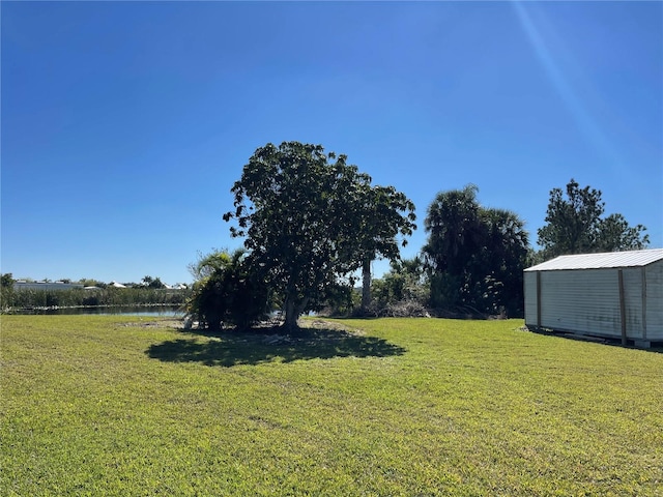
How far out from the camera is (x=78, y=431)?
13.7ft

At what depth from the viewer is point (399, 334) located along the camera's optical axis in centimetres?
1292

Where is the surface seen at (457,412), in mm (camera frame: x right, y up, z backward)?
(1394, -1818, -5031)

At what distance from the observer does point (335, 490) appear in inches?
129

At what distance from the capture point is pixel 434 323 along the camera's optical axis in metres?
17.3

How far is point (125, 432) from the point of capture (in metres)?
4.19

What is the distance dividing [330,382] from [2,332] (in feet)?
25.1

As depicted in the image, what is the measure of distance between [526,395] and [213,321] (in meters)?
9.75

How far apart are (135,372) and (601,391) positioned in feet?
21.4

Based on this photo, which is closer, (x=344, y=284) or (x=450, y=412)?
(x=450, y=412)

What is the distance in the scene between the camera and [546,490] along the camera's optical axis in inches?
131

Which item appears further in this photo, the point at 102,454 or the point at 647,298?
the point at 647,298

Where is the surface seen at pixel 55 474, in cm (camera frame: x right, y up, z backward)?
(-205, -168, -338)

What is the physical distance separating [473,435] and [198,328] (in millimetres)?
10779

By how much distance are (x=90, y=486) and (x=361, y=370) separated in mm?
4679

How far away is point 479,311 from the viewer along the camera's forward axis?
81.3 ft

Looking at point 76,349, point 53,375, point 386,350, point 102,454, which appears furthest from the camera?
point 386,350

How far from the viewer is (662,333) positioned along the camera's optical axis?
1166 centimetres

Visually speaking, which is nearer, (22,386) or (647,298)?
(22,386)

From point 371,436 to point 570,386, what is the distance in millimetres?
3677

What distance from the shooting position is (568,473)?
3584 mm

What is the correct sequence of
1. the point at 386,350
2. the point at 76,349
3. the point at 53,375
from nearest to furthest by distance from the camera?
the point at 53,375 < the point at 76,349 < the point at 386,350

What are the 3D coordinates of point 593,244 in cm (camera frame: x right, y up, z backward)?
(1716, 24, -2980)
